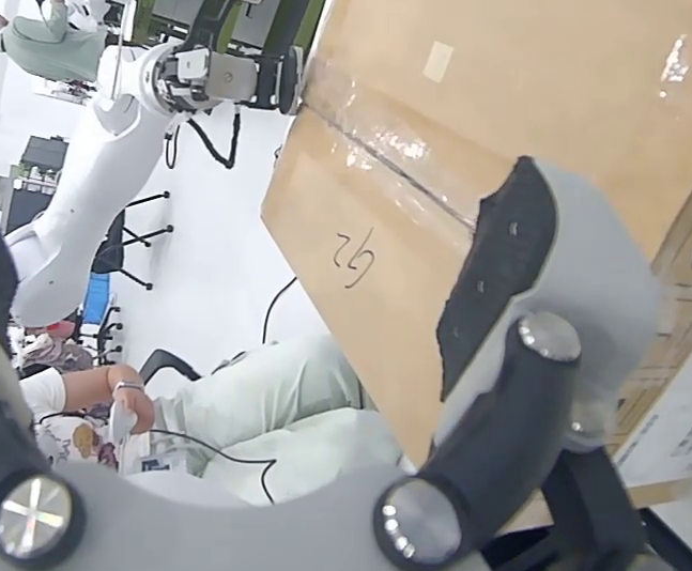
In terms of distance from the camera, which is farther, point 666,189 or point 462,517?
point 666,189

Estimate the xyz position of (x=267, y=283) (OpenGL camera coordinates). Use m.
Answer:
(-0.352, -0.007, -2.232)

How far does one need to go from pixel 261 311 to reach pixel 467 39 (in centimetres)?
205.4

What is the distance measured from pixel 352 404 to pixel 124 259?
3.547m

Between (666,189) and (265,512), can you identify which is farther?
(666,189)

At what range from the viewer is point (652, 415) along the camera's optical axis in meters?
0.263

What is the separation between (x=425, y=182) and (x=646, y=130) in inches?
4.68

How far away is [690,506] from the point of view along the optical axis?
1.113 ft

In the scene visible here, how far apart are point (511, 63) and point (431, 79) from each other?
56 mm

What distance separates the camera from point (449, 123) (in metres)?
0.273

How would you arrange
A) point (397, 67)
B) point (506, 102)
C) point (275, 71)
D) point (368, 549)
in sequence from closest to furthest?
point (368, 549), point (506, 102), point (397, 67), point (275, 71)

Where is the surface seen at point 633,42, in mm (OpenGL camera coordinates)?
(107, 88, -190)

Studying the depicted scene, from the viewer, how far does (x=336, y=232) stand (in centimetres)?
35.6

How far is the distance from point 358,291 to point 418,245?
2.23 inches

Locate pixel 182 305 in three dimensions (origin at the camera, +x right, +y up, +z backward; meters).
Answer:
(-1.021, -0.149, -3.106)

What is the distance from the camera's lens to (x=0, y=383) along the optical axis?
0.072 meters

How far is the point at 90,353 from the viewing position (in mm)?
4017

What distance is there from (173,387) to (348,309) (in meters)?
1.026

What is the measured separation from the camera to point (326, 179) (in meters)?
0.375

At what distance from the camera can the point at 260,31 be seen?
2072 millimetres

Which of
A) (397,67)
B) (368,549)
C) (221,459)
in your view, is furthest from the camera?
(221,459)

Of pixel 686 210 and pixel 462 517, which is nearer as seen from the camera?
pixel 462 517

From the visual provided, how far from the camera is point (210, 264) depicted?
2848 millimetres
